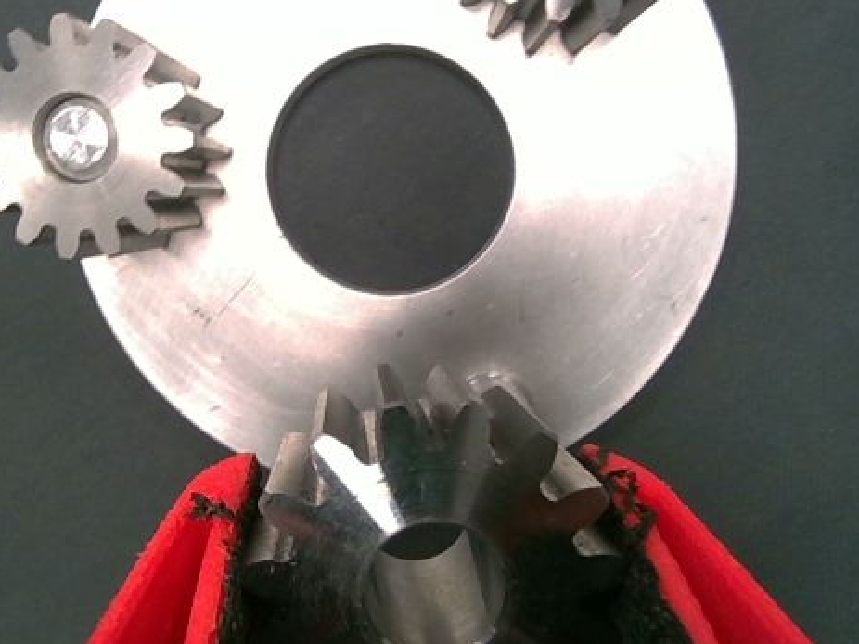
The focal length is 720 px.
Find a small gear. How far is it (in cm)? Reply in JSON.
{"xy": [97, 123], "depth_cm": 12.3}
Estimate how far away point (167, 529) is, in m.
0.077
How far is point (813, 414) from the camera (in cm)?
15.2
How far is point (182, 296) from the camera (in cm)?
15.2
